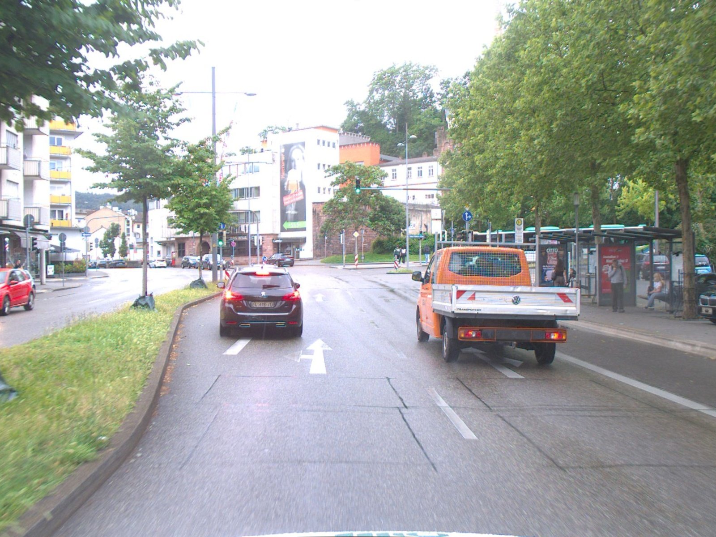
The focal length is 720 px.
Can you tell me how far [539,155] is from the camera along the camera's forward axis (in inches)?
953

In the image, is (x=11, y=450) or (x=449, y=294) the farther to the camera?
(x=449, y=294)

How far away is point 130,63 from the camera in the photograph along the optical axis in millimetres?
7566

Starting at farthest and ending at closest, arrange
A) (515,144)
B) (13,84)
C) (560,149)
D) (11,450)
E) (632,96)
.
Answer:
(515,144) → (560,149) → (632,96) → (13,84) → (11,450)

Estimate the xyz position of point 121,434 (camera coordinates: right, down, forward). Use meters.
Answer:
(-1.98, 1.33, 6.06)

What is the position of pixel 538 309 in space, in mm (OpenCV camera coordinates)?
(2681, 580, 10771)

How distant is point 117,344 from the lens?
10.8 meters

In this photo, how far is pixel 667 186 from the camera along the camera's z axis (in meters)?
28.0

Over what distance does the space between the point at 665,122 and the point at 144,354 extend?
1173cm

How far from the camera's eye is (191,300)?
2664 centimetres

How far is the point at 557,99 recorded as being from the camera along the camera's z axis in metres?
21.1

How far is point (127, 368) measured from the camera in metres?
9.14

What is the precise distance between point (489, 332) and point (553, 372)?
122 centimetres

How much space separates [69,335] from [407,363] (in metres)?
5.90

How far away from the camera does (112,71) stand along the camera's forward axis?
7.43 m

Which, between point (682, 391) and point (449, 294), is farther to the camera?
point (449, 294)

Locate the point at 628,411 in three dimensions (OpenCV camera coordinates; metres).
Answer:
(3.06, 1.55, 8.21)

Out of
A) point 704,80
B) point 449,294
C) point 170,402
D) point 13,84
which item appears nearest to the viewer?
point 13,84

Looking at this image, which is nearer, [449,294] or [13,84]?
[13,84]

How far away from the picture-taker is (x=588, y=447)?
21.2ft

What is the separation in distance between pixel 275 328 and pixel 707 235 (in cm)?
4264

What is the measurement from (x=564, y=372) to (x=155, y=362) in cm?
613

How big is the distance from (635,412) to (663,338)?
866 centimetres
